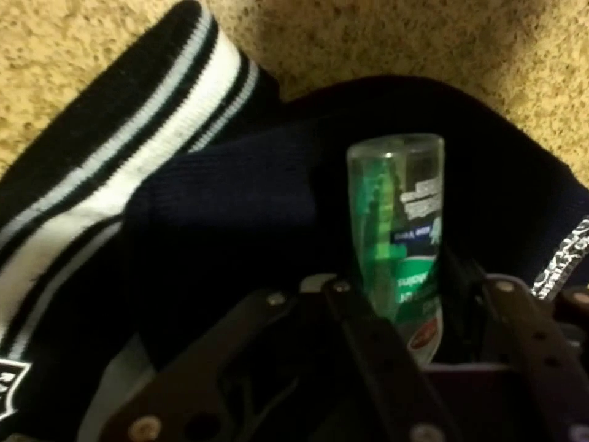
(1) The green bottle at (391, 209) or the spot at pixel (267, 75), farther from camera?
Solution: the spot at pixel (267, 75)
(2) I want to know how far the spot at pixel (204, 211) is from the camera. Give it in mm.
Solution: 181 mm
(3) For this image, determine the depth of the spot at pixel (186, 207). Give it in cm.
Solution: 18.1 cm
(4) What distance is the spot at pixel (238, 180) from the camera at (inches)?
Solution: 7.0 in
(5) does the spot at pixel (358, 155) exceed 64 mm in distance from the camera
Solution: yes
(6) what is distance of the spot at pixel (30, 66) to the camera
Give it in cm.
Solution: 19.6 cm
